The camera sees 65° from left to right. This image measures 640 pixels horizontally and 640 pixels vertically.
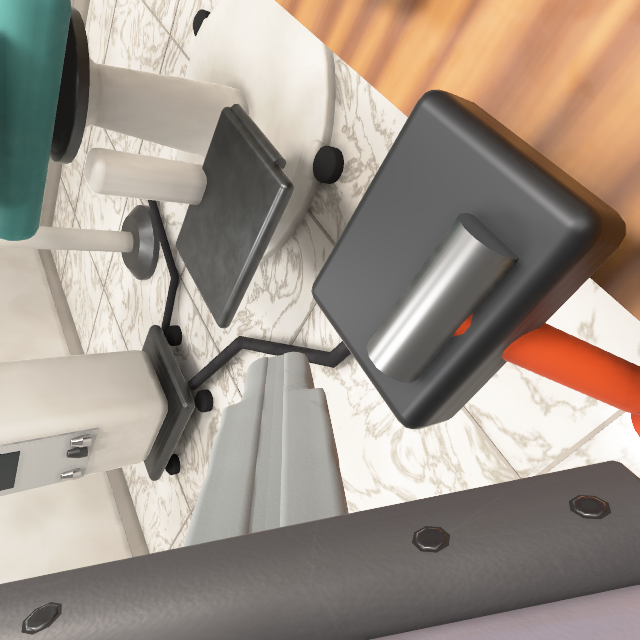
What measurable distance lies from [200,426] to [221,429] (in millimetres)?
2300

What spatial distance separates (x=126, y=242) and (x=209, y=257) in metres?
1.38

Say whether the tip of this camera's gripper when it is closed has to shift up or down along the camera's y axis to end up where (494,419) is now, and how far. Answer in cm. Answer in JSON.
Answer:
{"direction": "down", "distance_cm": 20.8}

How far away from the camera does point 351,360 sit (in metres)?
1.54

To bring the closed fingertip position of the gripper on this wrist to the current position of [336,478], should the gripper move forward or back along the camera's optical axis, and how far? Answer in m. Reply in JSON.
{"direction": "back", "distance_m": 0.084}

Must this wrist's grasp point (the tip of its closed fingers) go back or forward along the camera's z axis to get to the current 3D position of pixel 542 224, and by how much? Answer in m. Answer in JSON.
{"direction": "forward", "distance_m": 0.045}

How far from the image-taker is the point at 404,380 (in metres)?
0.28

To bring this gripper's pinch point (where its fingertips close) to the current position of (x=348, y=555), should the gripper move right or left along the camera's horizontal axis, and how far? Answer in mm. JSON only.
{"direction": "right", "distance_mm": 17}

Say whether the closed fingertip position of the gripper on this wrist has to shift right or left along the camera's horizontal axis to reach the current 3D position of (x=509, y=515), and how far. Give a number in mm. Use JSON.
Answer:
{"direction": "right", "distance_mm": 38}

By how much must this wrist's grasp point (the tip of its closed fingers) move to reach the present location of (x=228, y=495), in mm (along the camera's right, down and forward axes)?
(-5, 11, -83)

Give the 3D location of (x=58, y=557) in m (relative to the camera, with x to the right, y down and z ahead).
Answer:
(-1.387, 1.260, 2.680)

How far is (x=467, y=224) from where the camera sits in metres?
0.24

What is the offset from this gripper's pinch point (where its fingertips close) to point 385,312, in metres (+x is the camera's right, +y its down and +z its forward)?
(0.053, -0.028, 0.120)

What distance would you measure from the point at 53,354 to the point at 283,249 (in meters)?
2.56

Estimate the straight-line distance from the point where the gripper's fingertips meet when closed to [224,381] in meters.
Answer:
2.00

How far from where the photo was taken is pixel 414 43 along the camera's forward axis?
1.211ft

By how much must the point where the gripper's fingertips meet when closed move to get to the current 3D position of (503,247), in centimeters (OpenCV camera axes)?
(10.0, -5.8, 5.5)

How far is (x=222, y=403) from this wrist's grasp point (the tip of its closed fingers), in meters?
2.04

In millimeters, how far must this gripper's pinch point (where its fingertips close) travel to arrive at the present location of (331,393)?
1447

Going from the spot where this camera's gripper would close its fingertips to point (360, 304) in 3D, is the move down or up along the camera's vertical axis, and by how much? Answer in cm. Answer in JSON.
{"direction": "up", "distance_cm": 3.4}
